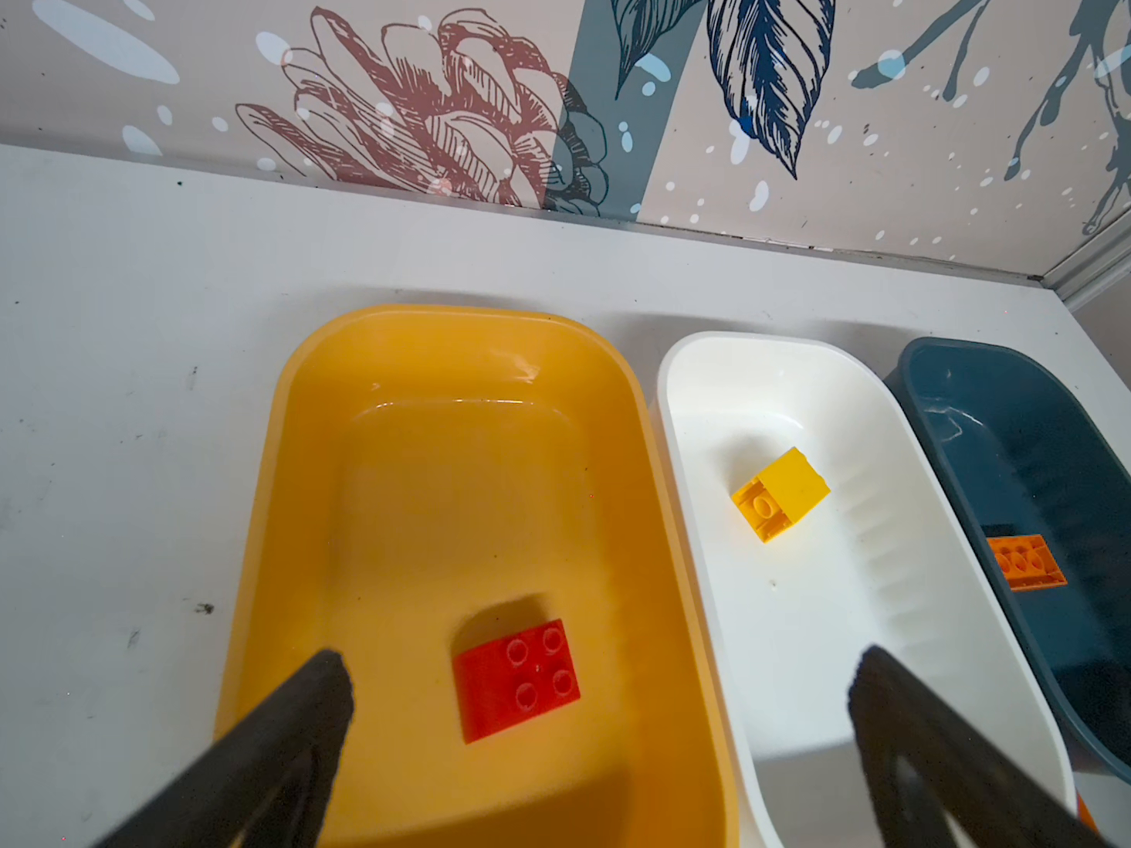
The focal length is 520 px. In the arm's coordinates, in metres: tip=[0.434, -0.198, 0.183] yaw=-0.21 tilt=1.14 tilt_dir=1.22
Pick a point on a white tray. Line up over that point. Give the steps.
White tray: pixel (870, 575)
Spot straight below the gripper: (483, 741)
Offset right in the picture: about 0.222 m
Offset up in the picture: about 0.083 m
Picture right, in the arm's axes = (cos(yaw), sin(yaw)) = (cos(-0.21), sin(-0.21)) = (0.978, -0.208)
Picture up, in the arm's axes = (-sin(yaw), cos(yaw)) = (0.208, 0.978)
Move = offset right * picture right + offset up * picture up = 0.222 * (0.978, -0.208) + 0.083 * (0.208, 0.978) = (0.234, 0.035) m
New position = tip + move = (0.434, -0.198) + (0.234, 0.035) = (0.668, -0.163) m
Length of the move = sqrt(0.234^2 + 0.035^2) = 0.237 m
Already lined up (within 0.02 m)? 0.237 >= 0.02, so no
